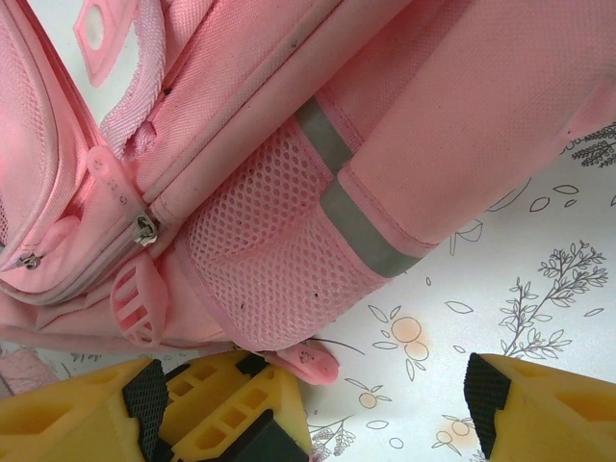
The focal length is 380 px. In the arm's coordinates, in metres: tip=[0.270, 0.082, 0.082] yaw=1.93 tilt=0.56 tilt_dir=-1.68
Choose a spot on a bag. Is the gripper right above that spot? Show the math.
Bag: pixel (290, 151)
Going straight down, the gripper lands at: (398, 286)
Error right in the image: about -0.025 m
Error up in the image: about 0.054 m
Image right, in the arm's axes = (cos(yaw), sin(yaw)) = (cos(1.93), sin(1.93)) = (-0.352, 0.936)
Image up, in the arm's axes = (-sin(yaw), cos(yaw)) = (-0.936, -0.352)
Move = error right * image right + error up * image up = -0.025 * (-0.352, 0.936) + 0.054 * (-0.936, -0.352) = (-0.042, -0.042) m
New position = tip + move = (0.270, 0.082) + (-0.042, -0.042) = (0.228, 0.040) m
Length of the move = sqrt((-0.042)^2 + (-0.042)^2) = 0.059 m
Lined up (within 0.02 m)? 0.059 >= 0.02, so no
